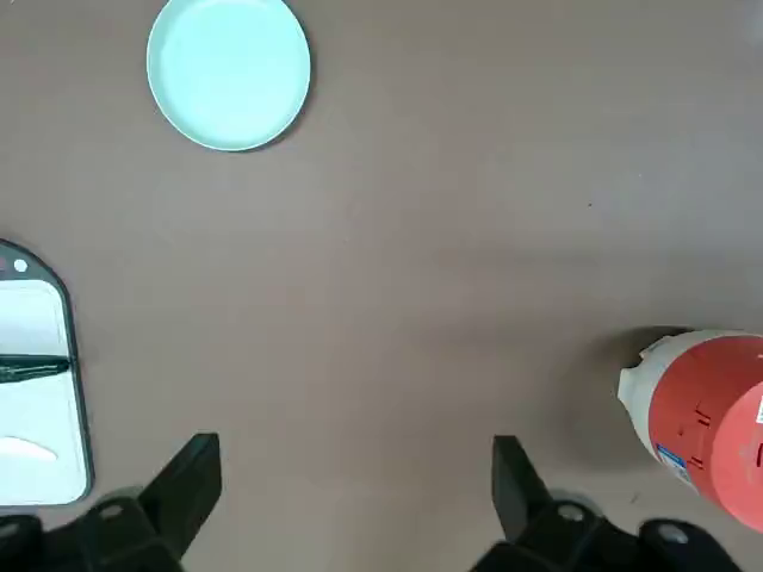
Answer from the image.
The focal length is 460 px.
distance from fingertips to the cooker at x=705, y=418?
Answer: approx. 0.420 m
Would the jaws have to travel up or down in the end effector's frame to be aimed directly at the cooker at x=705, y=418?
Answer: down
